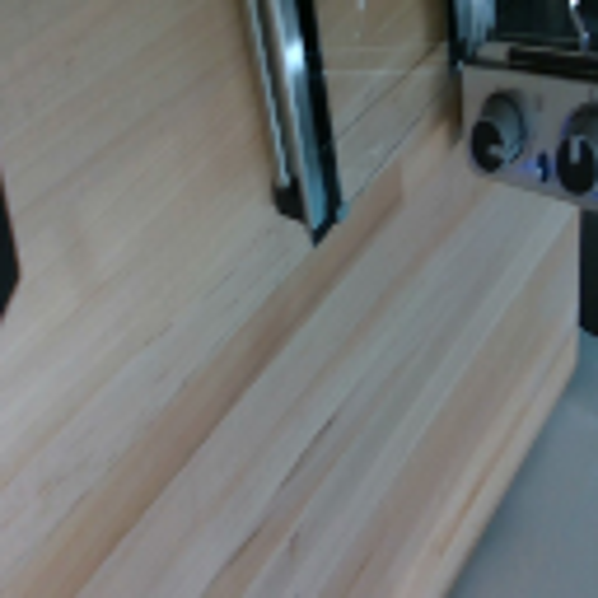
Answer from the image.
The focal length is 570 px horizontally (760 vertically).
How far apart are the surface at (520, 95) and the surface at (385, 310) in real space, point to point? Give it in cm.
15.9
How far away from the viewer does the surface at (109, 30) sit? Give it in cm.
28.5
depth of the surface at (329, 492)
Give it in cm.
47.6
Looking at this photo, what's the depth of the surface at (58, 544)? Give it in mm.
319
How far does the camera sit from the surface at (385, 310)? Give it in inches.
18.9
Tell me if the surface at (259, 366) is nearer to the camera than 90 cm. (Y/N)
Y
